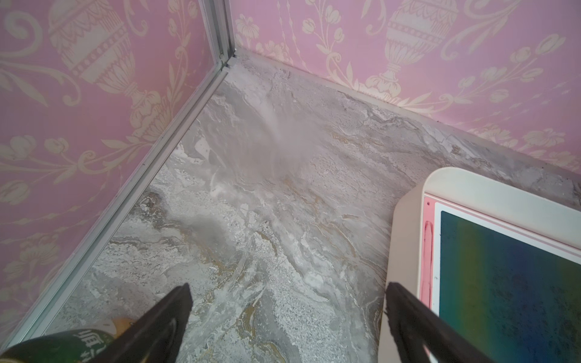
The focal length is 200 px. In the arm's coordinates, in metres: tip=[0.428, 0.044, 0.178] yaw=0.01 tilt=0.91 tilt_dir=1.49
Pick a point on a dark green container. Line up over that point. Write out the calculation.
Dark green container: at (63, 345)
Going straight down, the gripper lands at: (271, 284)
Gap right in the picture ≈ -0.139 m
Gap up in the picture ≈ -0.032 m
Picture right, in the arm's axes = (cos(yaw), sin(yaw)) = (cos(0.01), sin(0.01)) = (1.000, 0.010)
Picture up, in the arm's axes = (-sin(yaw), cos(yaw)) = (-0.010, 1.000)
Move = gap right × picture right + gap up × picture up = -0.139 × (1.000, 0.010) + (-0.032) × (-0.010, 1.000) = (-0.139, -0.033) m
New position = tip + move = (0.428, 0.044) + (-0.139, -0.033) = (0.289, 0.011) m
Distance to move = √((-0.139)² + (-0.033)²) = 0.143 m
Already lined up (within 0.02 m)? 0.143 ≥ 0.02, so no
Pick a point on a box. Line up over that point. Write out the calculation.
Box: at (405, 220)
Going straight down, the gripper lands at: (271, 284)
Gap right in the picture ≈ 0.157 m
Gap up in the picture ≈ 0.065 m
Picture right, in the arm's axes = (cos(yaw), sin(yaw)) = (cos(0.01), sin(0.01)) = (1.000, 0.010)
Picture up, in the arm's axes = (-sin(yaw), cos(yaw)) = (-0.010, 1.000)
Move = gap right × picture right + gap up × picture up = 0.157 × (1.000, 0.010) + 0.065 × (-0.010, 1.000) = (0.156, 0.067) m
New position = tip + move = (0.428, 0.044) + (0.156, 0.067) = (0.584, 0.111) m
Distance to move = √(0.156² + 0.067²) = 0.170 m
Already lined up (within 0.02 m)? 0.170 ≥ 0.02, so no
